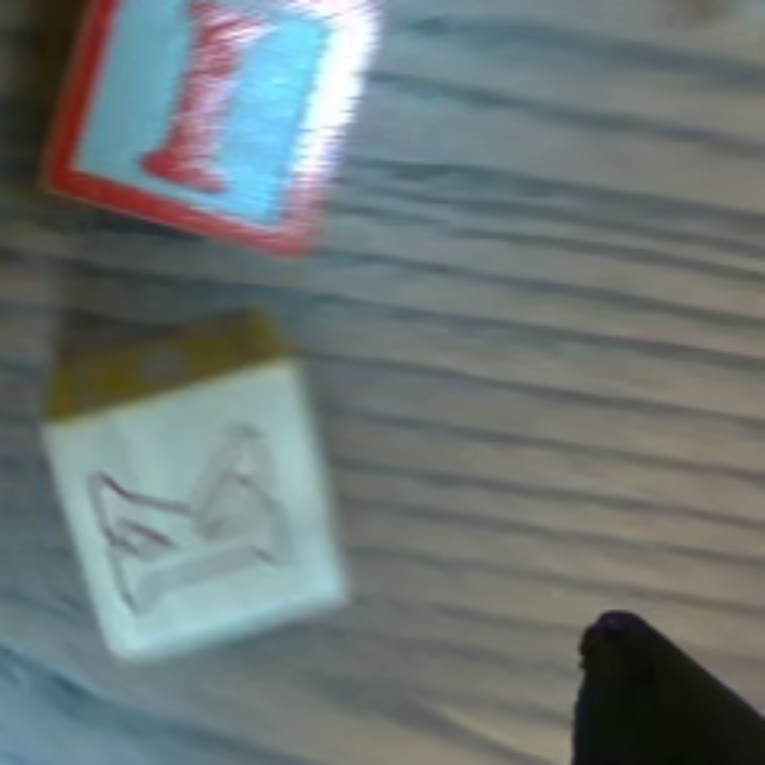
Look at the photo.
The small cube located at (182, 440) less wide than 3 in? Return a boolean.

True

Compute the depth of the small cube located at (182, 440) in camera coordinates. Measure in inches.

It's 4.6 in away.

